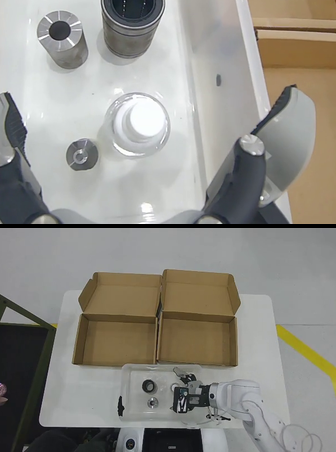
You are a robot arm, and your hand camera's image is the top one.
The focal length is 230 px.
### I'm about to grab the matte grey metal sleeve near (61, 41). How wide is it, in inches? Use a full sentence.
In reality, the matte grey metal sleeve near (61, 41) is 1.4in wide.

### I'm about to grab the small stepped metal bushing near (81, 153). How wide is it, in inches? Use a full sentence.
In reality, the small stepped metal bushing near (81, 153) is 0.9in wide.

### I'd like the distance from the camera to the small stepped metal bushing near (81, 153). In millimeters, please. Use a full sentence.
From where the picture was taken, the small stepped metal bushing near (81, 153) is about 167mm away.

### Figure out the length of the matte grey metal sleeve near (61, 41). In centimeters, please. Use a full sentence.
At full length, the matte grey metal sleeve near (61, 41) measures close to 5.7cm.

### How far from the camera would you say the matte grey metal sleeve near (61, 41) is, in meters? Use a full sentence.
The z-distance from the camera to the matte grey metal sleeve near (61, 41) is 0.189m.

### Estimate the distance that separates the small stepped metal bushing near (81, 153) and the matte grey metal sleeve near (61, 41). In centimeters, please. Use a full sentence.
From the small stepped metal bushing near (81, 153) to the matte grey metal sleeve near (61, 41) it is 9.2cm.

